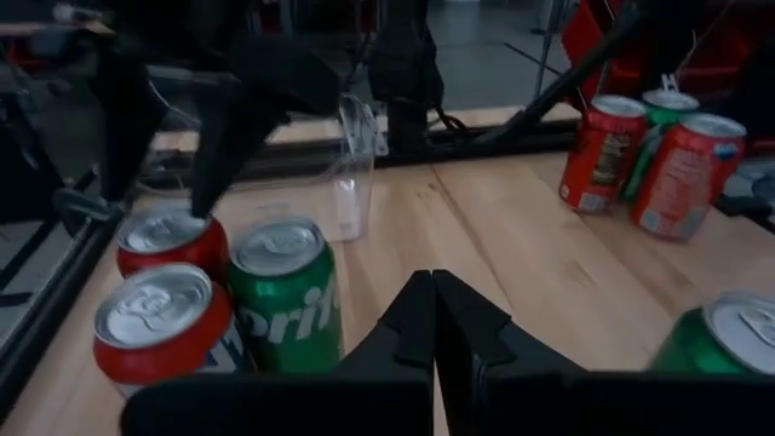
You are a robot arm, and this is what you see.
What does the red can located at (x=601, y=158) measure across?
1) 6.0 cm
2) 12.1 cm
1) 6.0 cm
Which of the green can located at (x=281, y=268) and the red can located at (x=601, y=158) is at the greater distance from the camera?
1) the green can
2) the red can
2) the red can
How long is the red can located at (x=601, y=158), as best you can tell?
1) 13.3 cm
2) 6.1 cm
1) 13.3 cm
